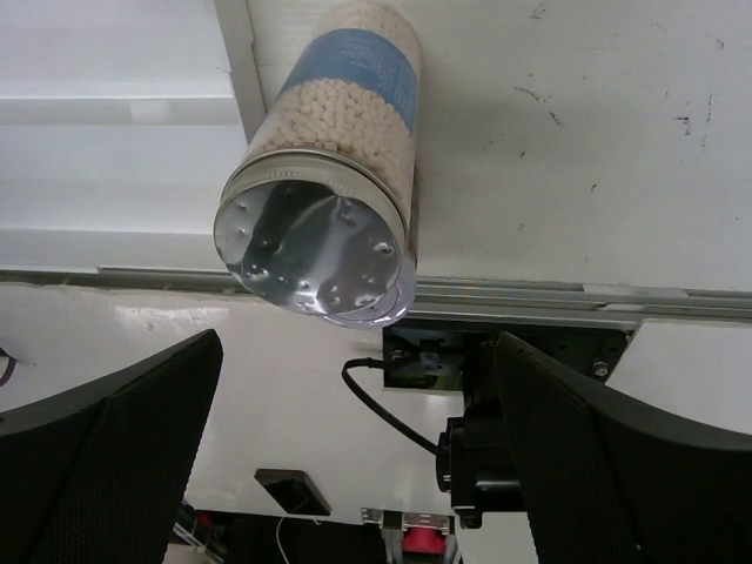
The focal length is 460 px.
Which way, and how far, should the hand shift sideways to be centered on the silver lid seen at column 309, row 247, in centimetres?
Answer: Left by 1.3 centimetres.
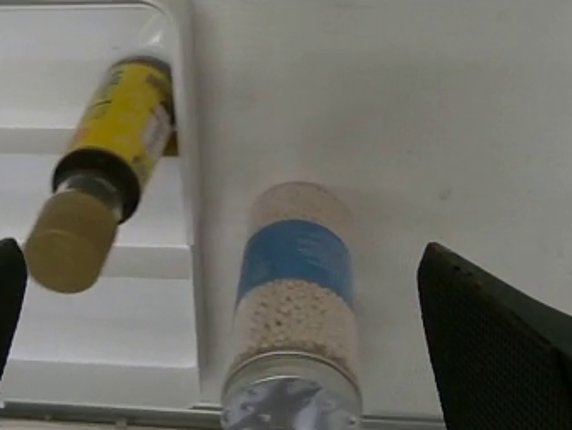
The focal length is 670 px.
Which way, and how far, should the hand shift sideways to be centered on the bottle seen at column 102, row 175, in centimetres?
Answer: Left by 5.0 centimetres.
